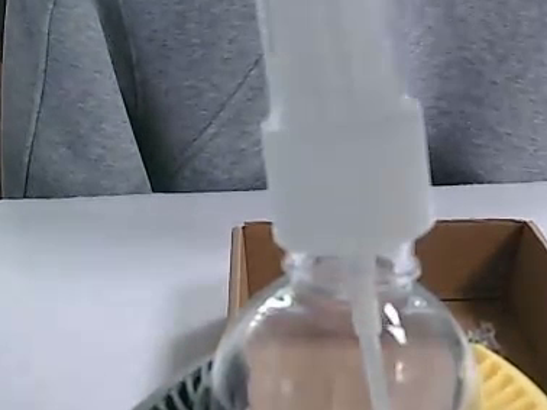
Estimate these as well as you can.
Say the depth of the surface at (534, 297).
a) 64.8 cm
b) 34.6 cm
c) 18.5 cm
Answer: b
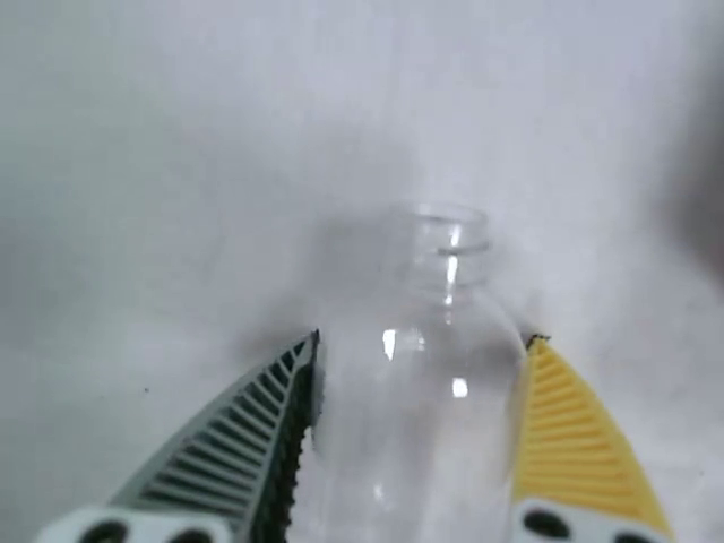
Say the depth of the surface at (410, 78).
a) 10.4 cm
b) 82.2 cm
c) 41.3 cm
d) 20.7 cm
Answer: a
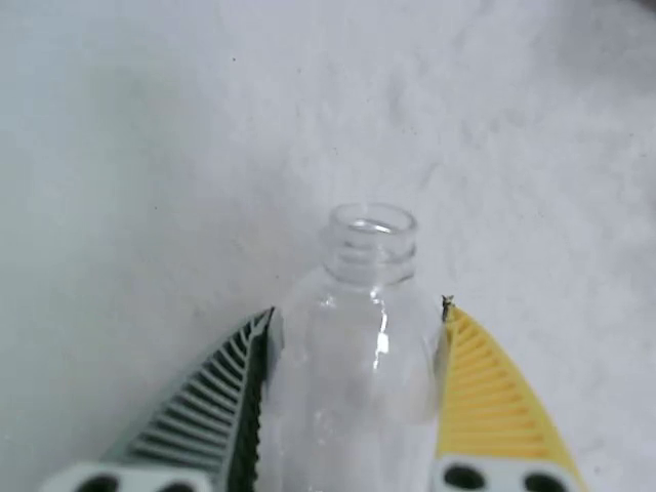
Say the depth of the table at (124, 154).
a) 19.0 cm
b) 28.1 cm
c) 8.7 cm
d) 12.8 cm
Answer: a
